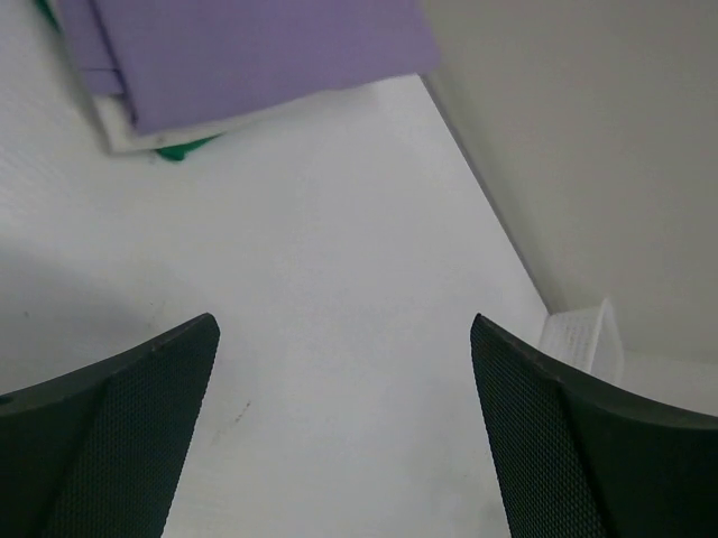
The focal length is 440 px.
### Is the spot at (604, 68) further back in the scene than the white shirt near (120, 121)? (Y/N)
Y

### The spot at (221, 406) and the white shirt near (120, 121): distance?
8.1 inches

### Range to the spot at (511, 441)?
4.3 inches

